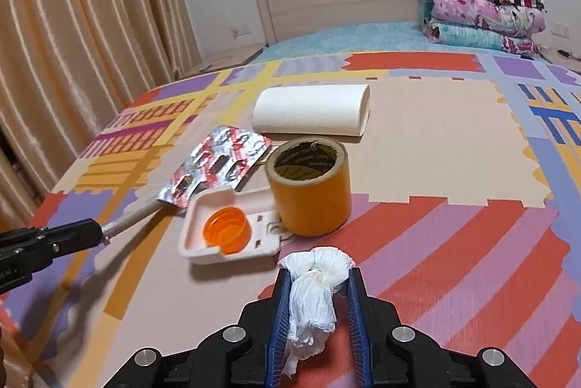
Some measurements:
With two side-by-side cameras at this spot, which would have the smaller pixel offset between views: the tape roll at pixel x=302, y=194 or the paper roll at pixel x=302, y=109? the paper roll
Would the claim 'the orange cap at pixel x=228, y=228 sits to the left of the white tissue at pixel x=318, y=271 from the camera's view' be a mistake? no
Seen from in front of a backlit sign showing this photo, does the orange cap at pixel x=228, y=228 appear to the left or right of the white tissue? left
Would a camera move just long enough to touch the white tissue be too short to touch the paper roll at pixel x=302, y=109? yes
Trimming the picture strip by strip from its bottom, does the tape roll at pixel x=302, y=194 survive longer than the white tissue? yes
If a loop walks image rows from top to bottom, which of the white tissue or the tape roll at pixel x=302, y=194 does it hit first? the tape roll
